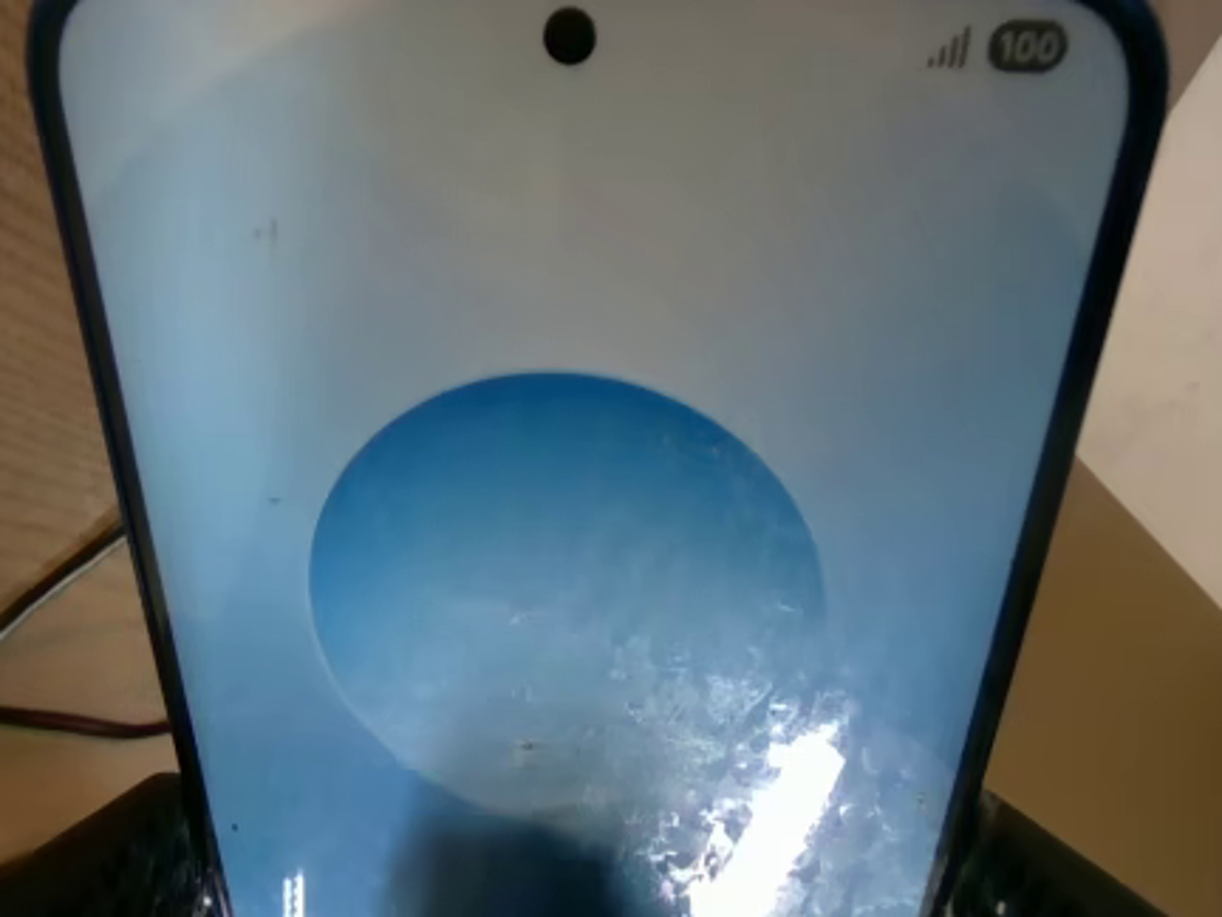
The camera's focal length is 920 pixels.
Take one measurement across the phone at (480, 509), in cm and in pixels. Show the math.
True size ≈ 7.1 cm
Edge pixels: (123, 509), (1053, 509)
Apparent size = 1053 - 123 = 930 px
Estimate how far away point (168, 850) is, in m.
0.08
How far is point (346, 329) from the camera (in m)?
0.07
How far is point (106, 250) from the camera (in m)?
0.06
